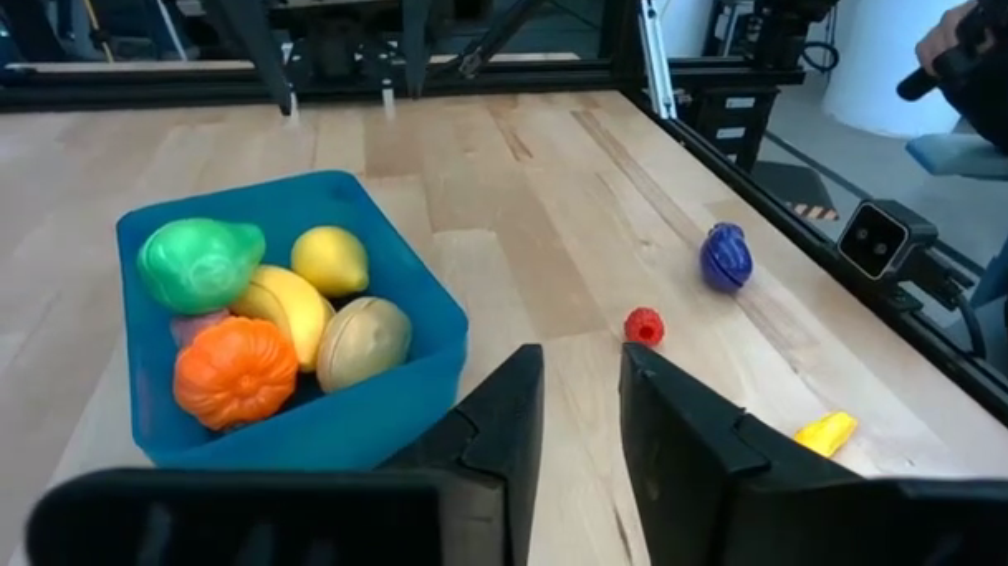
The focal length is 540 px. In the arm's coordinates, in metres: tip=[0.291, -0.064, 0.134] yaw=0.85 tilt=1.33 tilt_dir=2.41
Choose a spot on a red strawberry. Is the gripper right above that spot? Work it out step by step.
Red strawberry: pixel (646, 328)
Where the gripper would land: below the image
Gap right in the image ≈ 0.059 m
Gap up in the image ≈ 0.160 m
Image right, in the arm's axes = (cos(yaw), sin(yaw)) = (cos(0.85), sin(0.85)) = (0.660, 0.751)
Image up, in the arm's axes = (-sin(yaw), cos(yaw)) = (-0.751, 0.660)
Move = gap right · image right + gap up · image up = 0.059 · (0.660, 0.751) + 0.160 · (-0.751, 0.660) = (-0.081, 0.150) m
Target = tip + move = (0.291, -0.064) + (-0.081, 0.150) = (0.210, 0.086) m
Length of the move = √((-0.081)² + 0.150²) = 0.170 m
Lined up (within 0.02 m)? 0.170 ≥ 0.02, so no
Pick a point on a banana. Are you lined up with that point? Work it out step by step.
Banana: pixel (282, 300)
Where the gripper would land: below the image
Gap right in the image ≈ -0.139 m
Gap up in the image ≈ 0.145 m
Image right, in the arm's axes = (cos(yaw), sin(yaw)) = (cos(0.85), sin(0.85)) = (0.660, 0.751)
Image up, in the arm's axes = (-sin(yaw), cos(yaw)) = (-0.751, 0.660)
Move = gap right · image right + gap up · image up = -0.139 · (0.660, 0.751) + 0.145 · (-0.751, 0.660) = (-0.201, -0.009) m
Target = tip + move = (0.291, -0.064) + (-0.201, -0.009) = (0.090, -0.073) m
Length of the move = √((-0.201)² + (-0.009)²) = 0.201 m
Lined up (within 0.02 m)? 0.201 ≥ 0.02, so no
